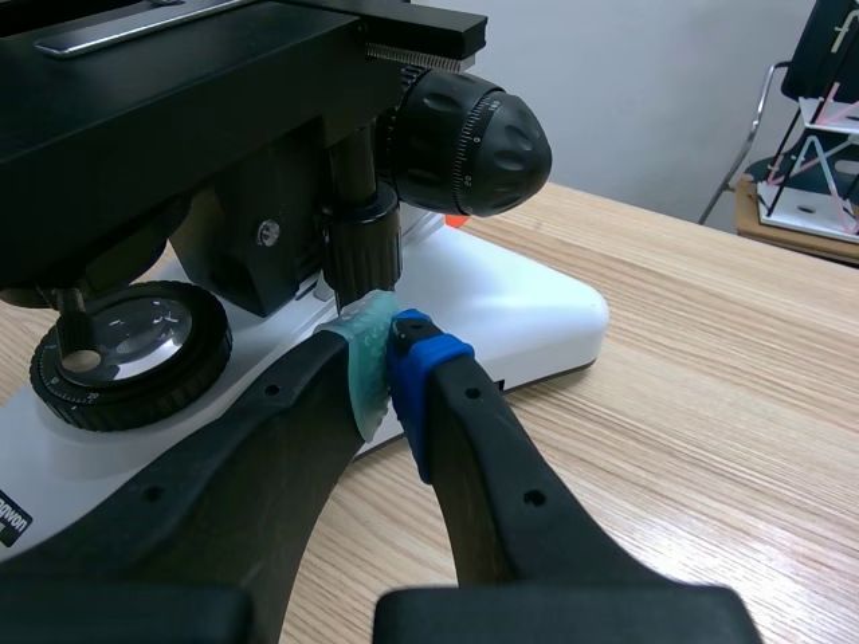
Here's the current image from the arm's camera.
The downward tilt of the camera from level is 45°.
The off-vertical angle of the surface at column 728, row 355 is 90°.
